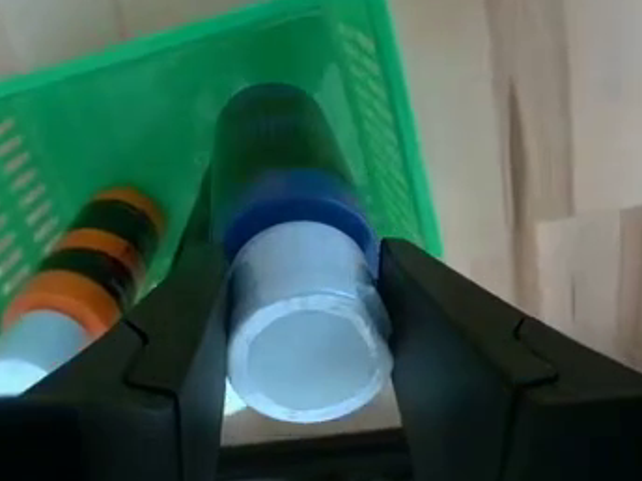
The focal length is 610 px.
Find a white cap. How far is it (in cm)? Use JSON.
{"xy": [308, 353], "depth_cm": 9.2}
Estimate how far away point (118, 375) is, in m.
0.062
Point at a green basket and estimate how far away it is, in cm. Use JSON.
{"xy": [6, 150], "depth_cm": 22.8}
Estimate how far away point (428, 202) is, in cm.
17.3
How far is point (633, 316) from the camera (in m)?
0.246
